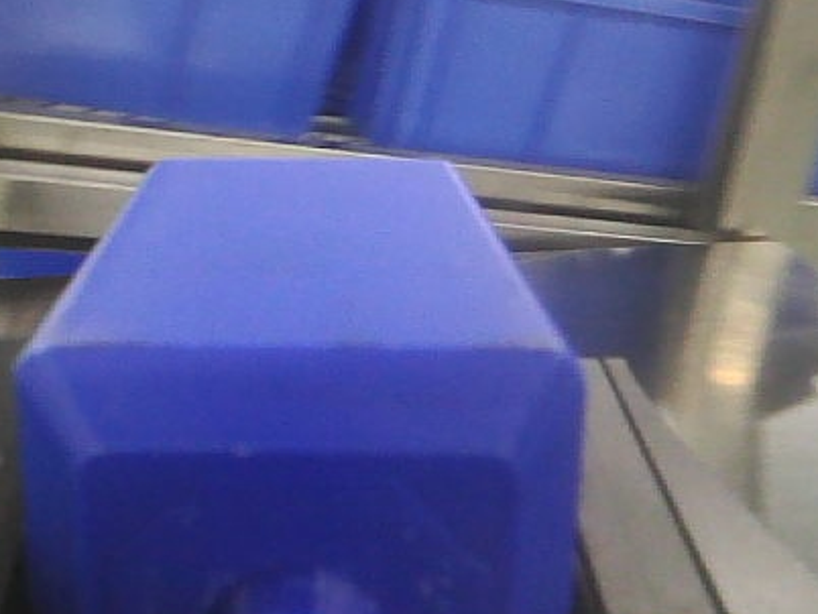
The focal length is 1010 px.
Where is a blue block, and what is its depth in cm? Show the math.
Position in the image: (300, 389)
Opposite edges: (23, 446), (578, 446)
Size in the image = 578 - 23 = 555 px
Physical size ≈ 4.2 cm
Distance = focal length × physical size / size in the image = 1010 × 4.2 / 555 = 7.6 cm
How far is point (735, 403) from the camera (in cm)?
57.9
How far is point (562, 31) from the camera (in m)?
0.768
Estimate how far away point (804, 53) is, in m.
0.745
